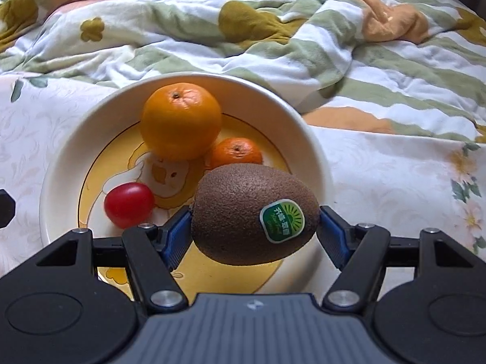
[request] To grasp the brown kiwi at (250, 219), what opening width is needed (cm)?
[reply] 5.4 cm
[request] Determine the distance from the brown kiwi at (250, 219) to the red cherry tomato at (129, 205). (in cm)
[reply] 10.1 cm
[request] What's the z-distance of the brown kiwi at (250, 219) from the camera (cm)?
[reply] 11.5 cm
[request] Give an estimate of the distance between the cream bowl at (60, 158) and the small mandarin at (236, 152). (in cm)
[reply] 12.9 cm
